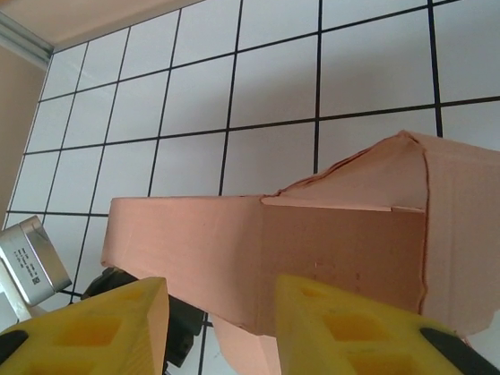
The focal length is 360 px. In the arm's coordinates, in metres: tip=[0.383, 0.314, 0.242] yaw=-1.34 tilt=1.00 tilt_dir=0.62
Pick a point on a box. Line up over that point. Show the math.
Box: pixel (285, 251)
Spot straight below the gripper: (248, 297)
Offset right in the image ≈ 0.013 m
Offset up in the image ≈ 0.012 m
Image right, in the arm's axes = (cos(yaw), sin(yaw)) = (cos(-1.34), sin(-1.34)) = (0.229, -0.973)
Image up, in the arm's axes = (-sin(yaw), cos(yaw)) = (0.973, 0.229)
Move = offset right · image right + offset up · image up = 0.013 · (0.229, -0.973) + 0.012 · (0.973, 0.229) = (0.015, -0.010) m
New position = tip + move = (0.383, 0.314) + (0.015, -0.010) = (0.398, 0.304) m
Length of the move = √(0.015² + (-0.010)²) = 0.018 m
Lined up to begin with (within 0.02 m)? 0.018 < 0.02, so yes
